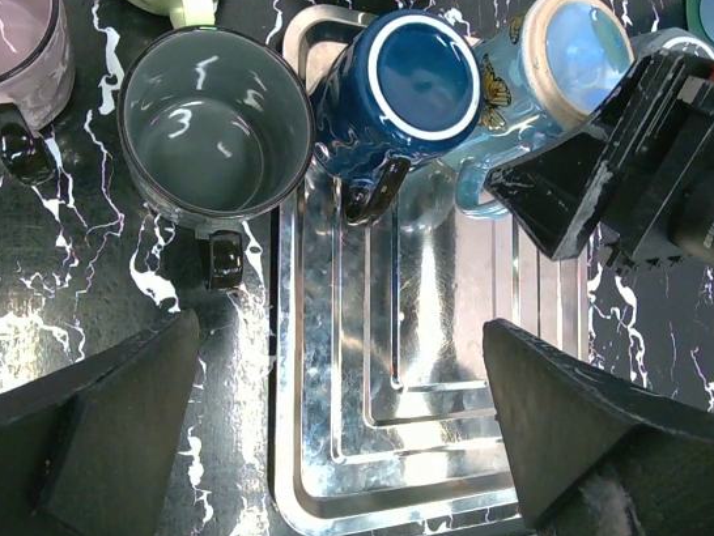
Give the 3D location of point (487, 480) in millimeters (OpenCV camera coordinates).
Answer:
(97, 159, 382)

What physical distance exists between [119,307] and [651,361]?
1.445 feet

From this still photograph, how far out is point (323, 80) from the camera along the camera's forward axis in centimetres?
31.2

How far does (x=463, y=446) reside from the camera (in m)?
0.377

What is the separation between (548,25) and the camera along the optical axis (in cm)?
27.6

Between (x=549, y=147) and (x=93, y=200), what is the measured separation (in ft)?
0.824

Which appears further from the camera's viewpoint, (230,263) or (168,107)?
(168,107)

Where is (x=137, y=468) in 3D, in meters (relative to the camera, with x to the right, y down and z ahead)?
(-0.045, 0.041, 0.104)

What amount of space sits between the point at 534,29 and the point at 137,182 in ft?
0.726

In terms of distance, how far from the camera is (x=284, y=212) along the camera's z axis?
0.326 m

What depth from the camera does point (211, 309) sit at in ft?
1.021

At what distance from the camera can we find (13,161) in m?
0.210

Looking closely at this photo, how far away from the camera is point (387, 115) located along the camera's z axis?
0.266 m

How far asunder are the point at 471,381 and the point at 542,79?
21.6cm

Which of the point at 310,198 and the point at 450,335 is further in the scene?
the point at 450,335

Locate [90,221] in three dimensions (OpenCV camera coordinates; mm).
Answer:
(-152, -27, 286)

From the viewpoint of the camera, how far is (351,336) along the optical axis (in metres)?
0.345

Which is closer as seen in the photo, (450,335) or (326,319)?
(326,319)

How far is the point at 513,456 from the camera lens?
0.408 ft

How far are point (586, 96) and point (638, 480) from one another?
0.260 m

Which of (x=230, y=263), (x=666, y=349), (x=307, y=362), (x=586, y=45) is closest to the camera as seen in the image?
(x=230, y=263)

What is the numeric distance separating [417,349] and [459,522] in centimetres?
13.3

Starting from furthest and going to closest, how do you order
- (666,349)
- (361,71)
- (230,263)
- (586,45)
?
(666,349) → (586,45) → (361,71) → (230,263)
